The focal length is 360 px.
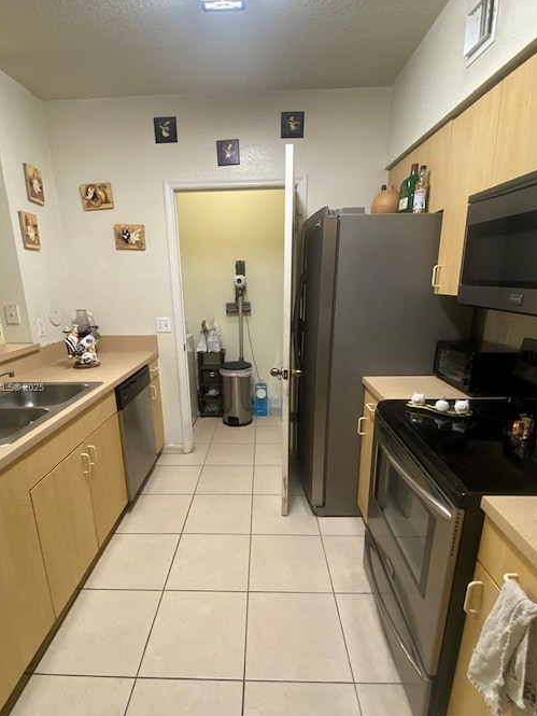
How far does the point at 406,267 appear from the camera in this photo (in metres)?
1.87

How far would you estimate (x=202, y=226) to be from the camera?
3772mm

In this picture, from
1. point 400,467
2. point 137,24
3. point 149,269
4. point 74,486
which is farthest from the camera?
point 149,269

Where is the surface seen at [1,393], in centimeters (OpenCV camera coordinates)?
(-134, 19, 173)

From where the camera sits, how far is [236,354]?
3.96 metres

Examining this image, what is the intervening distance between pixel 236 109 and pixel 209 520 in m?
2.63

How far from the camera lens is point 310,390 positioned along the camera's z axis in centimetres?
211

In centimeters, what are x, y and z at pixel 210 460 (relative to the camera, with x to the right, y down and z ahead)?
(-48, 84, 284)

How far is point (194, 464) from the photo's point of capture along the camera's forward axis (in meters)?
2.77

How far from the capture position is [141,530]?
2.00 m

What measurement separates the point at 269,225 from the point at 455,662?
3.55 metres

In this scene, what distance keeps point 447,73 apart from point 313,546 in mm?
2339

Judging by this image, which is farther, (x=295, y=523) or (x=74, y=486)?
(x=295, y=523)

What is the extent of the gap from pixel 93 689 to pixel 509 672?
1331 millimetres

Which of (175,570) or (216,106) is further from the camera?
(216,106)

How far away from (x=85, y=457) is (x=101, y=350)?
1.35 metres

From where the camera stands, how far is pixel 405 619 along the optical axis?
1.18 metres

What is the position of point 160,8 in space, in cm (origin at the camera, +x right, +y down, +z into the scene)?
(-48, -152, 171)

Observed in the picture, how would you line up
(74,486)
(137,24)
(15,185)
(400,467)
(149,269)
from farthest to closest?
(149,269), (15,185), (137,24), (74,486), (400,467)

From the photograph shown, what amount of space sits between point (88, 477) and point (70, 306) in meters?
1.55

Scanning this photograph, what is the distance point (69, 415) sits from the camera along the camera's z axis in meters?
1.49

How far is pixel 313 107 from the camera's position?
251 cm

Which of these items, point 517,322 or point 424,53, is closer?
point 517,322
